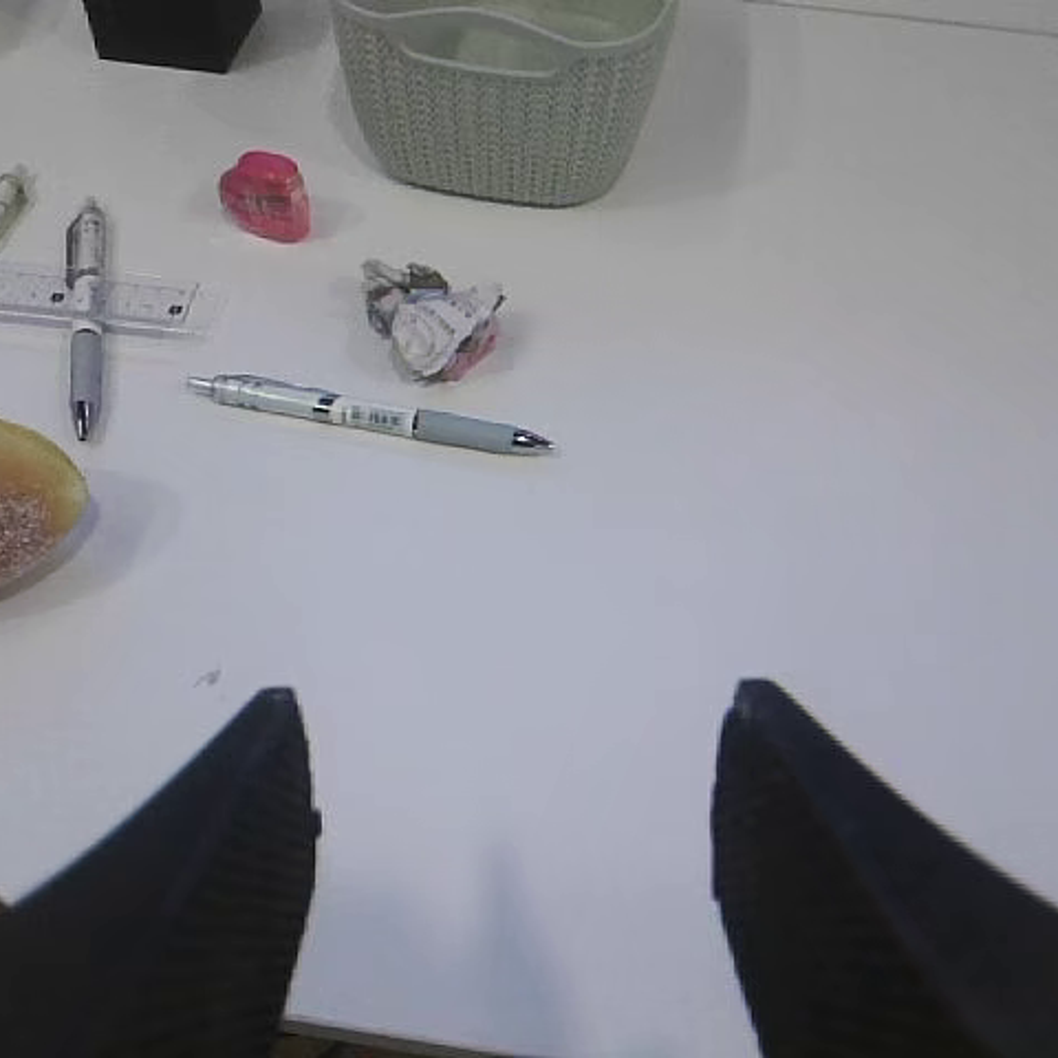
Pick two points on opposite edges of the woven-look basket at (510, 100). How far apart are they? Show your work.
True span: about 13.4 cm
Edges: (353, 102), (646, 102)
Apparent span = 646 - 353 = 293 px
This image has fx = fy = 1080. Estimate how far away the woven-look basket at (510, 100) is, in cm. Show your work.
Depth = focal length * true span / apparent span = 1080 * 13.4 / 293 = 49.4 cm
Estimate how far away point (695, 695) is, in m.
0.37
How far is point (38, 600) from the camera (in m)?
0.38
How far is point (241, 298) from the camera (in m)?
0.48
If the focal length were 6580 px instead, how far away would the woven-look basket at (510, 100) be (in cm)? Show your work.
Depth = focal length * true span / apparent span = 6580 * 13.4 / 293 = 300.9 cm
